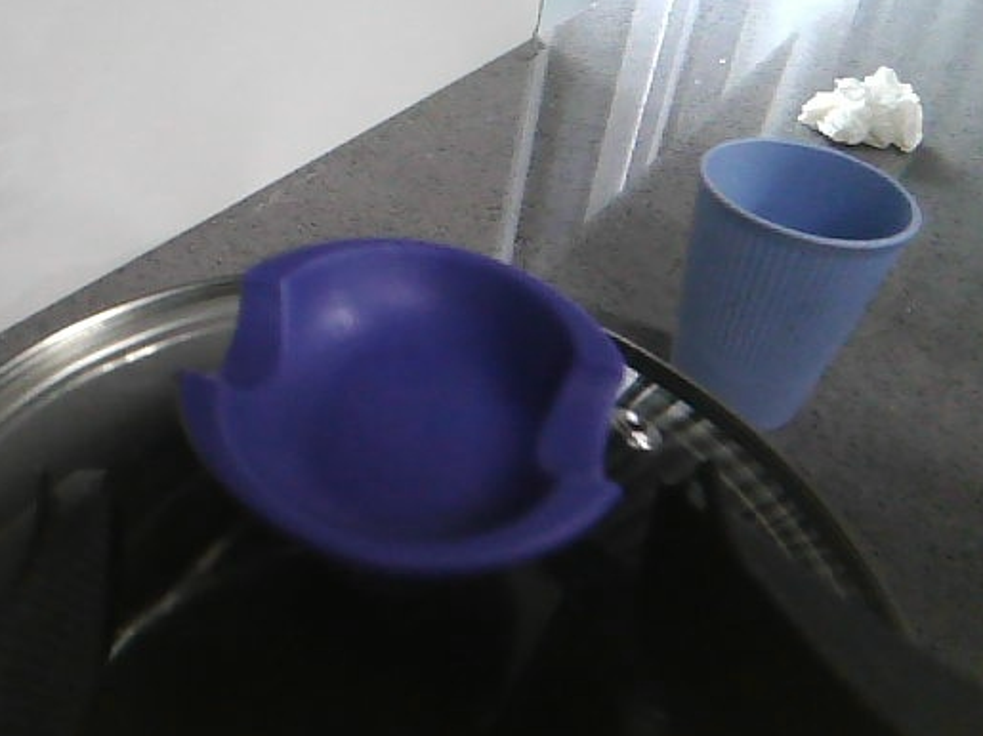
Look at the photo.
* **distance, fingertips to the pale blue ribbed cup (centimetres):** 28.4
